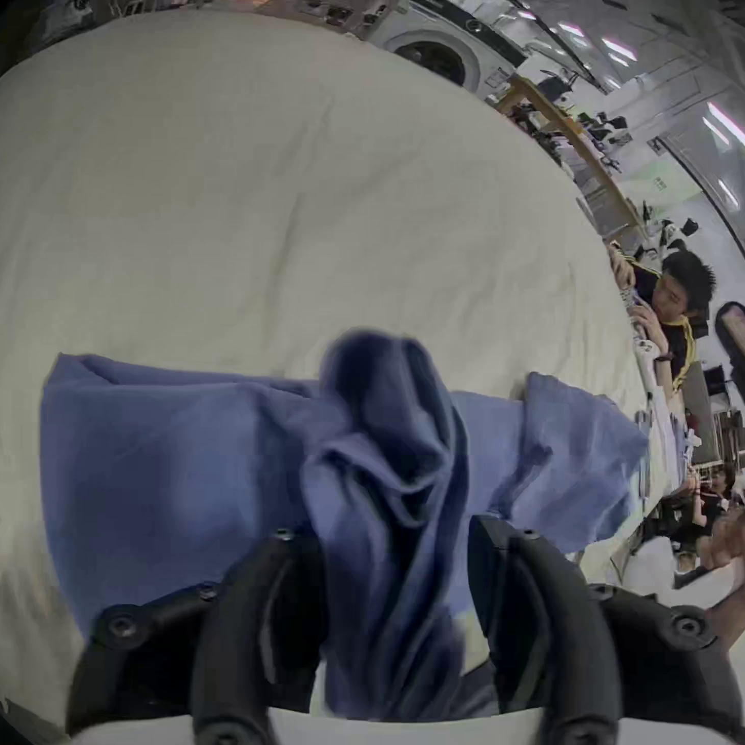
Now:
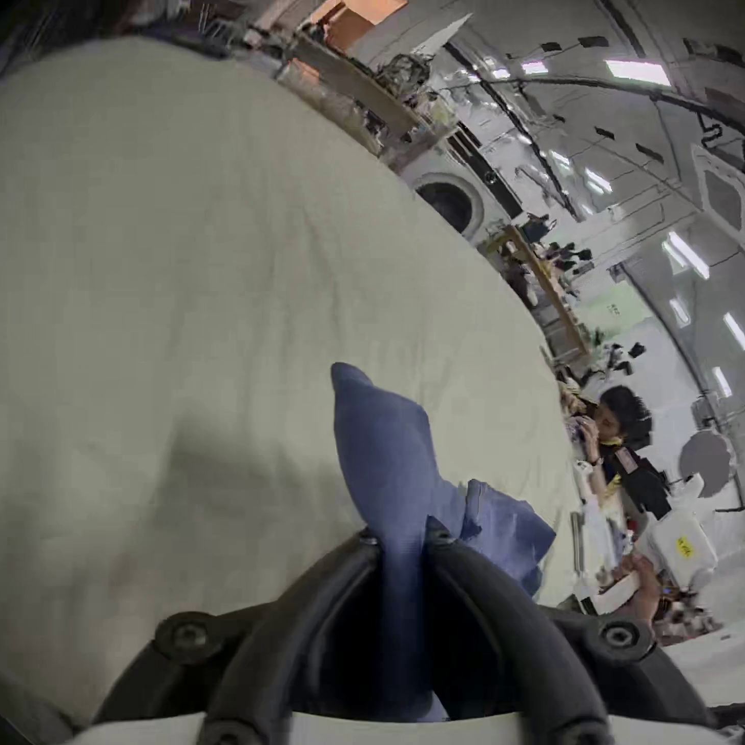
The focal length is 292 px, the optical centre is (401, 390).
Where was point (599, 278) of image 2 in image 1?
[639, 151]
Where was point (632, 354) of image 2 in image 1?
[684, 232]
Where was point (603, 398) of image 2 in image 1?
[666, 266]
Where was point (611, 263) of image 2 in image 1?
[649, 135]
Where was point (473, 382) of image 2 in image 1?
[443, 199]
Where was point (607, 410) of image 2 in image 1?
[672, 280]
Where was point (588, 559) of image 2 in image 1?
[654, 479]
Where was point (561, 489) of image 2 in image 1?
[621, 377]
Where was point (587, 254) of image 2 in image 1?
[622, 123]
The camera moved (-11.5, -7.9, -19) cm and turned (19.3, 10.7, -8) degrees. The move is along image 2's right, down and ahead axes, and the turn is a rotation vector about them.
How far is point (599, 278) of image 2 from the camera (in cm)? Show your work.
Same point in image 1: (639, 151)
Lens distortion: too large to triangulate
Depth by eye: about 584.4 cm
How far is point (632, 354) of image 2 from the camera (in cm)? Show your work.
Same point in image 1: (684, 232)
Lens distortion: too large to triangulate
Depth by eye: about 350.4 cm
